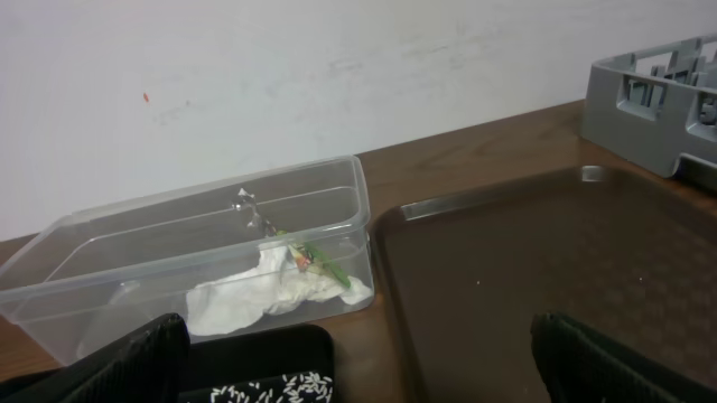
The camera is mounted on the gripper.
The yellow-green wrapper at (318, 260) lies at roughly 29 cm from the camera.
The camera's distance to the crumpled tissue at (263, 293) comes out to 31 cm.
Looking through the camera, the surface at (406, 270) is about 36 cm away.
